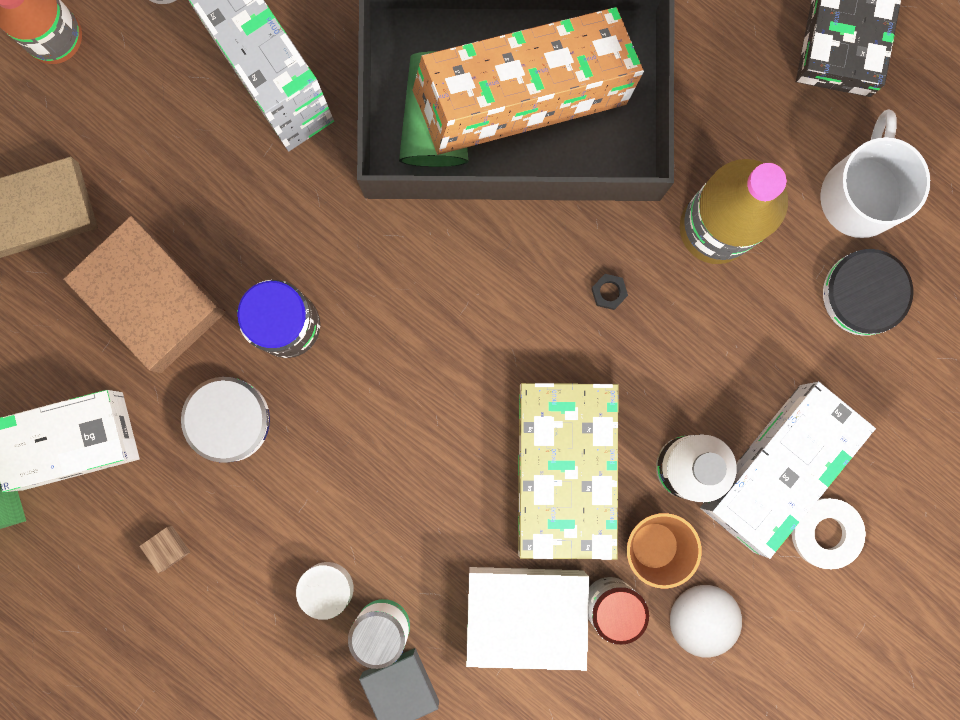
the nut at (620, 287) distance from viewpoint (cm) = 171
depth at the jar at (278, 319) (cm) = 158
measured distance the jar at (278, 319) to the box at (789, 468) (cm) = 50
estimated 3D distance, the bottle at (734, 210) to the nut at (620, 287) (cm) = 23
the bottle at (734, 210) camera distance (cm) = 151
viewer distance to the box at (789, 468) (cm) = 162
